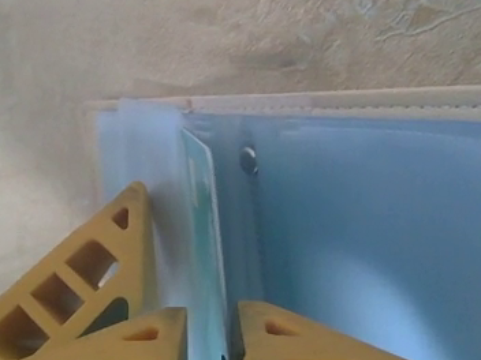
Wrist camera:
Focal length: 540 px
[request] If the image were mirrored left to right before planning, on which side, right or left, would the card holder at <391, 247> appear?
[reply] left
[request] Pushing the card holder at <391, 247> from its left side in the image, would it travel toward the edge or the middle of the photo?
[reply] the edge
